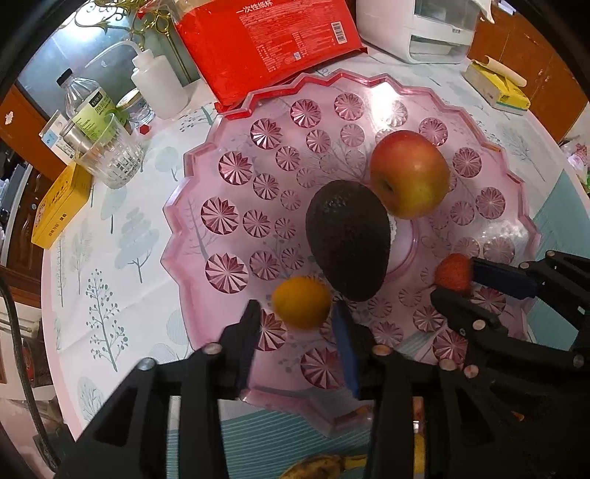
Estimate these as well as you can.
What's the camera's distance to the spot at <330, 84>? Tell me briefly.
The depth is 169 millimetres.
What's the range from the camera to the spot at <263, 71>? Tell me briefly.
About 218 millimetres.
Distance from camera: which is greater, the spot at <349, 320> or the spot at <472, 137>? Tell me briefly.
I'd go with the spot at <472, 137>.
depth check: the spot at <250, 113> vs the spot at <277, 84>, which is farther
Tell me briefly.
The spot at <277, 84> is deeper.
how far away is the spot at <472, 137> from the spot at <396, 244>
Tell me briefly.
Roughly 129 millimetres.
